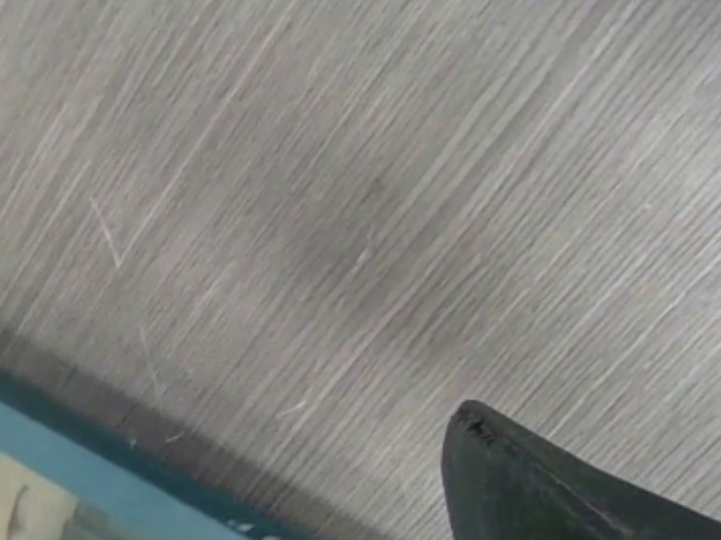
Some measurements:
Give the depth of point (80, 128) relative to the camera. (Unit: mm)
320 mm
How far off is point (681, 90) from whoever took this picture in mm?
281 mm
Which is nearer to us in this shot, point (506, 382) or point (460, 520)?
point (460, 520)
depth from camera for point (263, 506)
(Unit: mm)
319 mm
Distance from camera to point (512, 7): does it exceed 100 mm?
yes
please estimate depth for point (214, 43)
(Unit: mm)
307 mm
